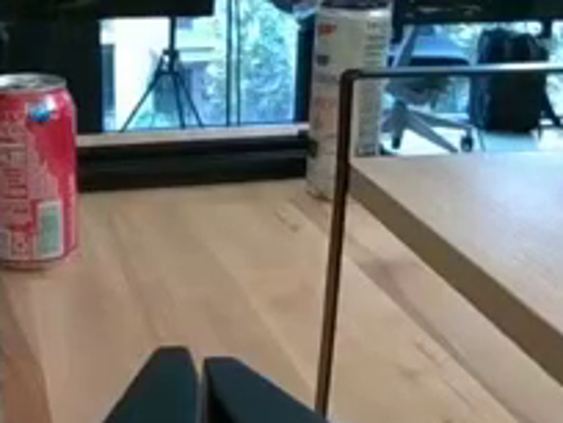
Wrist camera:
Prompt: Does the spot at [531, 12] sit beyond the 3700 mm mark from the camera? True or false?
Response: False

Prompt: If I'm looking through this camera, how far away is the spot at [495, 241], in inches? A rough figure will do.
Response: Around 11 in.

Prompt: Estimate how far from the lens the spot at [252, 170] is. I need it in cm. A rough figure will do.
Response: About 81 cm from the camera.

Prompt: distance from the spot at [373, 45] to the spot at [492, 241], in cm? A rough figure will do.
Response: Straight line: 46 cm.

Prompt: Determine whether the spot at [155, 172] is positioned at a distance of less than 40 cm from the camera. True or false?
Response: False

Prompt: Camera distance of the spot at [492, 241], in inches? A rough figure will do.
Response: It's about 11 in away.

